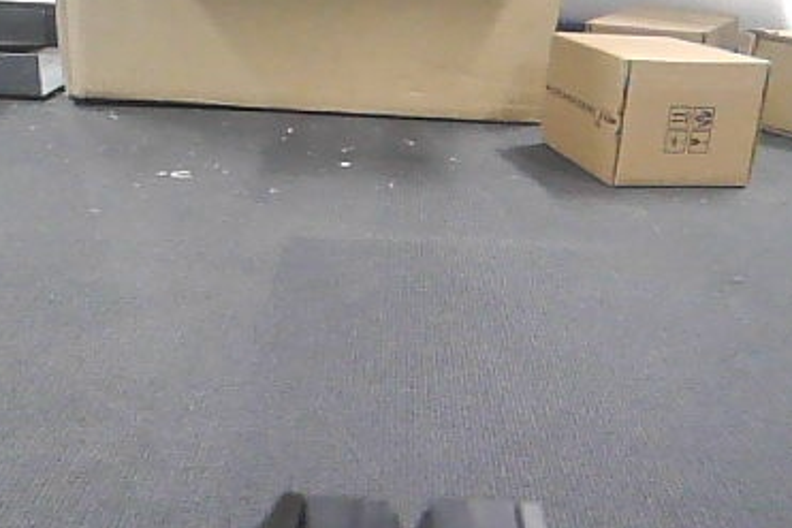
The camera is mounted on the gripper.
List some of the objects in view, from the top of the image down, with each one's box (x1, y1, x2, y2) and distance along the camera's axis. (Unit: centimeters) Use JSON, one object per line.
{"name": "small brown cardboard box", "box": [585, 6, 741, 51], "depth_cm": 97.6}
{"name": "small brown cardboard box", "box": [544, 34, 769, 186], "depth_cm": 76.2}

